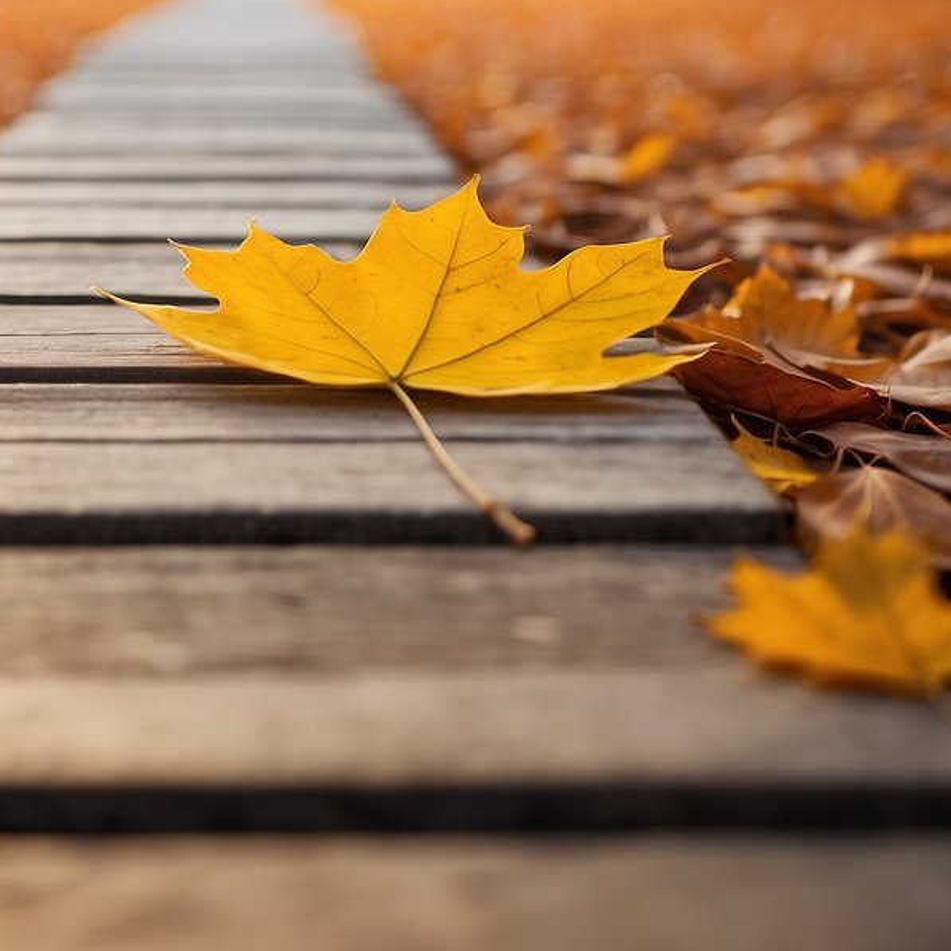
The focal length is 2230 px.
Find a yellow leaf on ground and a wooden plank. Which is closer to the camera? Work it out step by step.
Yellow leaf on ground: pixel (430, 306), depth: about 78.4 cm
Wooden plank: pixel (198, 698), depth: about 58.5 cm
Depths: 58.5 < 78.4
Closer to the camera: wooden plank
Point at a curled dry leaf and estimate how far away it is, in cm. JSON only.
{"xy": [860, 620], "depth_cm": 60.3}
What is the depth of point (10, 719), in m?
0.574
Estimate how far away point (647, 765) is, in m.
0.557
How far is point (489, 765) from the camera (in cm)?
55.6
